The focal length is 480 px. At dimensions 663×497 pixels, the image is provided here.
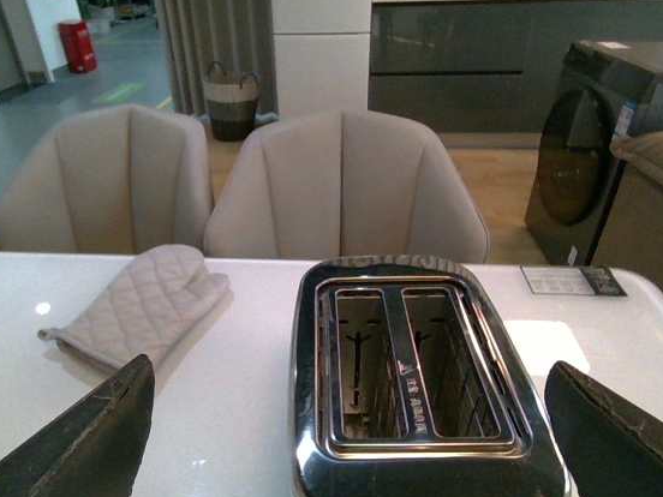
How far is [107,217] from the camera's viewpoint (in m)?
0.99

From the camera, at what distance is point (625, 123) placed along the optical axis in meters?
1.62

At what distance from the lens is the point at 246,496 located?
0.43 m

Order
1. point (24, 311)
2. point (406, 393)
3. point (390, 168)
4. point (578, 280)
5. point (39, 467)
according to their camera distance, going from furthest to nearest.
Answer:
point (390, 168)
point (578, 280)
point (24, 311)
point (406, 393)
point (39, 467)

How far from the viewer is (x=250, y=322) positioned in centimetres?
64.3

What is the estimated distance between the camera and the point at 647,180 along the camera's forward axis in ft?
4.93

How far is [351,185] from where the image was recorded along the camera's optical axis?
35.95 inches

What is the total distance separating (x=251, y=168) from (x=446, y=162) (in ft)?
1.15

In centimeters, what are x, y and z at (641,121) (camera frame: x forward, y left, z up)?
(157.2, -98.6, 40.2)

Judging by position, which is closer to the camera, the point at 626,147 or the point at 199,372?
the point at 199,372

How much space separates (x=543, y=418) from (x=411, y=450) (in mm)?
83

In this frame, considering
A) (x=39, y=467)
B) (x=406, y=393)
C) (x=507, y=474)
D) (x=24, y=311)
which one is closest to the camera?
(x=39, y=467)

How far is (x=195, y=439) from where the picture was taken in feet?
1.57

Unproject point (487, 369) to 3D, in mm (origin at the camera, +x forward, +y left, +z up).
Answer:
(323, -104, -81)

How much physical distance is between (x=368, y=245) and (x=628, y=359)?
46.6cm

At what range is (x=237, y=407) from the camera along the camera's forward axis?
51.7cm

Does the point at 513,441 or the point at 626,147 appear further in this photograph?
the point at 626,147

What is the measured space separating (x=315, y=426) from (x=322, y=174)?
26.70 inches

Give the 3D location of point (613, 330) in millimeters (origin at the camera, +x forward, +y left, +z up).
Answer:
(643, -373, -110)

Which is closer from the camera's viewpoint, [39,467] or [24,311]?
[39,467]

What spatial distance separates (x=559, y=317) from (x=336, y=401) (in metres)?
0.49

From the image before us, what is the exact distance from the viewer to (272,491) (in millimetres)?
434
